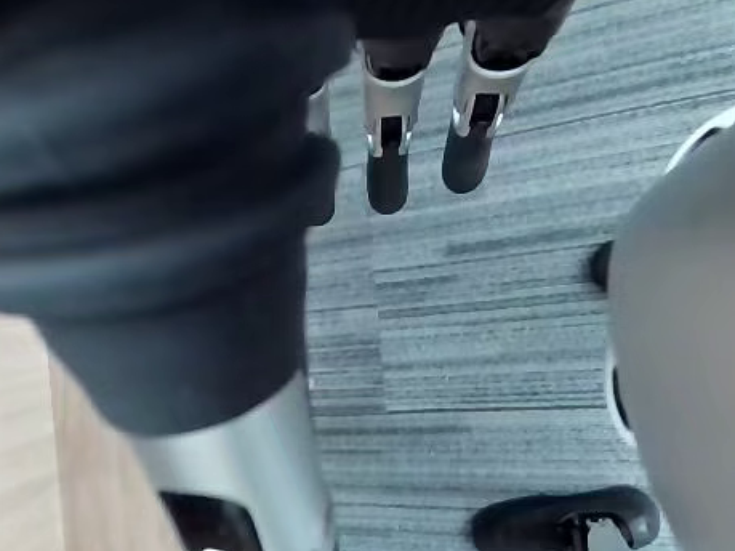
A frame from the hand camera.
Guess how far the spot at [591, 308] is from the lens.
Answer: 22.4 inches
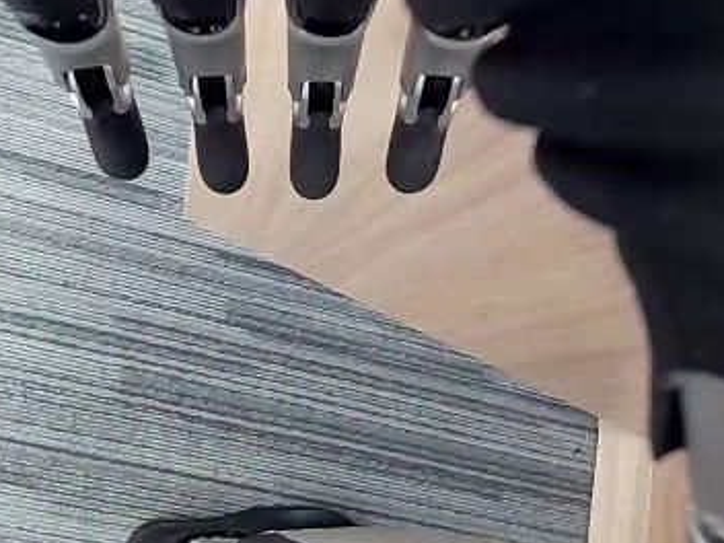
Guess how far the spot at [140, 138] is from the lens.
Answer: 5.9 inches
